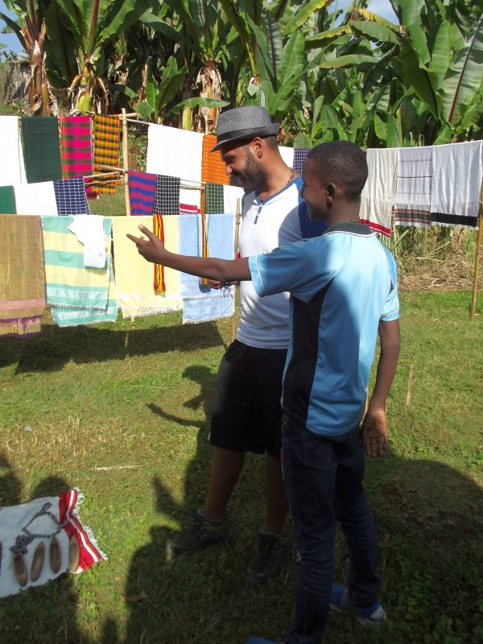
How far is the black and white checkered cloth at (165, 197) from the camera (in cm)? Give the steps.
Opposite edges: (168, 175), (166, 215)
Real size ≈ 37.4 cm
Apparent size = √((168 − 166)² + (215 − 175)²) = 40 px
Focal length ≈ 560 px
Depth = focal length × real size / apparent size = 560 × 37.4 / 40 = 523.6 cm
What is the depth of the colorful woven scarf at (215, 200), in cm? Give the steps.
Opposite edges: (213, 183), (213, 214)
Real size ≈ 31.3 cm
Apparent size = 214 − 183 = 31 px
Depth = focal length × real size / apparent size = 560 × 31.3 / 31 = 565.4 cm
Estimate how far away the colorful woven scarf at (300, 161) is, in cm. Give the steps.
Opposite edges: (301, 148), (300, 174)
Real size ≈ 30.8 cm
Apparent size = √((301 − 300)² + (174 − 148)²) = 26 px
Depth = focal length × real size / apparent size = 560 × 30.8 / 26 = 663.4 cm
